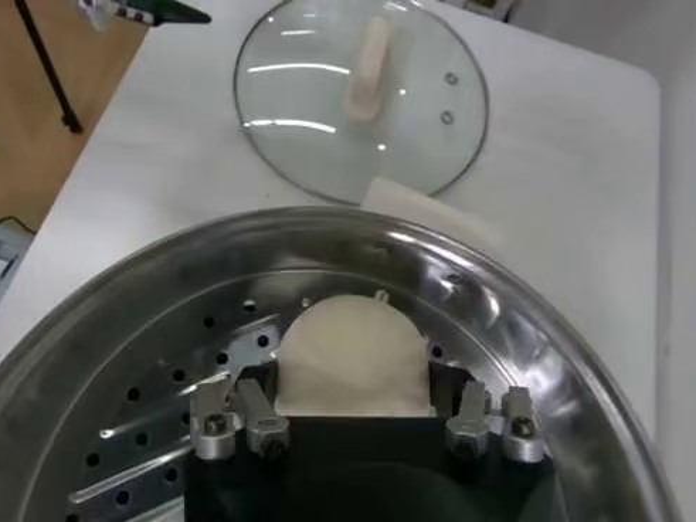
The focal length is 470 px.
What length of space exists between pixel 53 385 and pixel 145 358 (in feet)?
0.17

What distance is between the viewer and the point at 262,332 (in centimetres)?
26.6

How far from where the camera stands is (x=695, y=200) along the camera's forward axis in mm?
490

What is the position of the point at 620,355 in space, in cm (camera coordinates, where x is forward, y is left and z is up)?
(45.8, -26.4, -9.2)

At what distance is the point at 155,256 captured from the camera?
19.6 centimetres

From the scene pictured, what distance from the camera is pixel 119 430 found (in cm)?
23.7

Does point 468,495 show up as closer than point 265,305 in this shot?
Yes

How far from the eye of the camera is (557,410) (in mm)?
220

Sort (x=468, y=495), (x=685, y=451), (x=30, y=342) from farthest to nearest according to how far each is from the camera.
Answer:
1. (x=685, y=451)
2. (x=30, y=342)
3. (x=468, y=495)

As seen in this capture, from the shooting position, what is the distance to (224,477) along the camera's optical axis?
0.13 m

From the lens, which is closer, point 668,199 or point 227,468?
point 227,468

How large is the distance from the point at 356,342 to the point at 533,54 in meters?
0.50

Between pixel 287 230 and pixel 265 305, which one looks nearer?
pixel 287 230

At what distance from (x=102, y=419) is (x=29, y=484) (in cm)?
4.1

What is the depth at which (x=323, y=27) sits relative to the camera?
53.2 centimetres

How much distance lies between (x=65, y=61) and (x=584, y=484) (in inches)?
63.90

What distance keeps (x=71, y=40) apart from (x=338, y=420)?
1.63 meters

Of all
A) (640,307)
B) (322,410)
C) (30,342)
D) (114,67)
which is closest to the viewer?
(30,342)

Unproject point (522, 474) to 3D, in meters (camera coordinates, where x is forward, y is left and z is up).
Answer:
(0.140, -0.052, -0.064)

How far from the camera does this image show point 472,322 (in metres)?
0.26

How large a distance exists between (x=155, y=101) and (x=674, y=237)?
0.56m

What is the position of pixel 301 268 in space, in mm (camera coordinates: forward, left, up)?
(273, 28, -5)

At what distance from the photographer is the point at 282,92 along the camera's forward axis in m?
0.49
